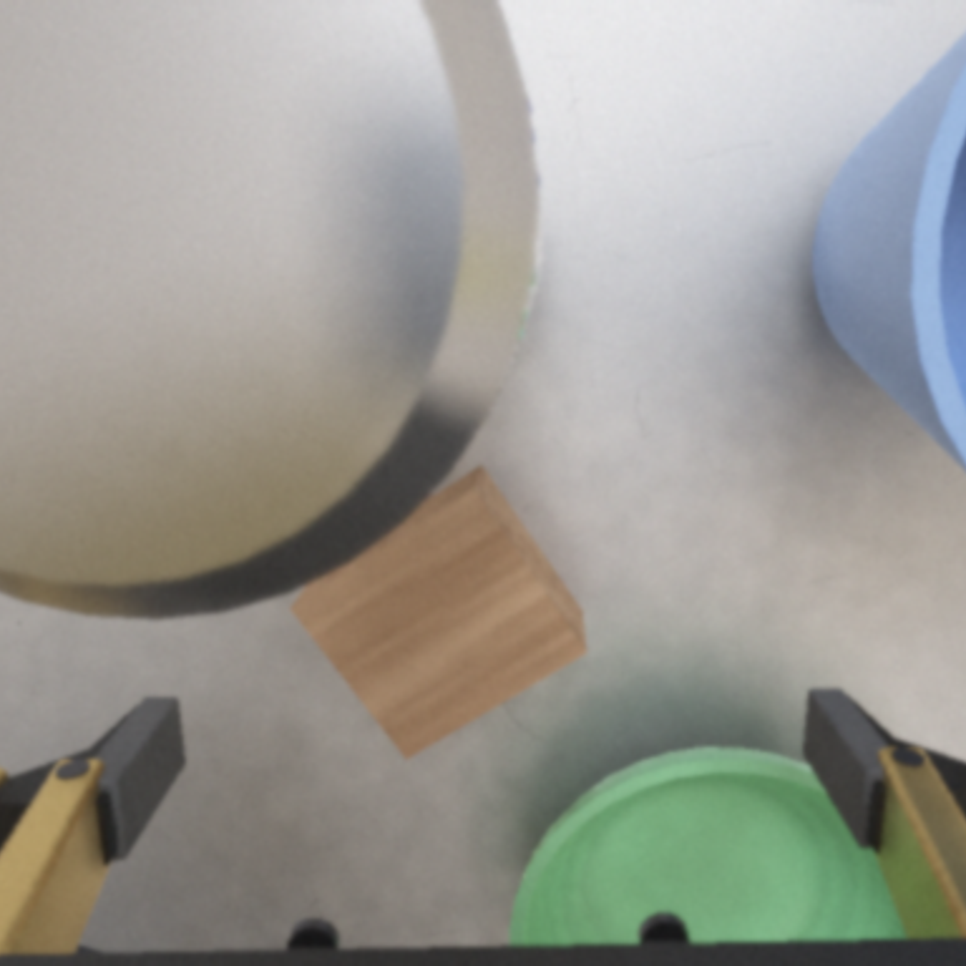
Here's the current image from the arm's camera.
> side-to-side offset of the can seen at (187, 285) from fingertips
1.6 centimetres to the left.
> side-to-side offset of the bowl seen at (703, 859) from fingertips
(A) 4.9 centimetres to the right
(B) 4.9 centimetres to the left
A
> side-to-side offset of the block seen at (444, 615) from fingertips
1.1 centimetres to the left.
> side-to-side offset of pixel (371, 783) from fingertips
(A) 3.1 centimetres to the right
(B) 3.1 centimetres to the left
B
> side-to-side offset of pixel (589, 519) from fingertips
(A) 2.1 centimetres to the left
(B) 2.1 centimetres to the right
B
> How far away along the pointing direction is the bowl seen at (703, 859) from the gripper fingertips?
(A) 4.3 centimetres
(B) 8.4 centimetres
A
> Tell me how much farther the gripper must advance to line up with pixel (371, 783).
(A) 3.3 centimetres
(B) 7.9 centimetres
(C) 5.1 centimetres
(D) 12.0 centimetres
C
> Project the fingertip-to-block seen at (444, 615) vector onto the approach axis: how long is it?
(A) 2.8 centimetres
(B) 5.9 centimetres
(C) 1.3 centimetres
A
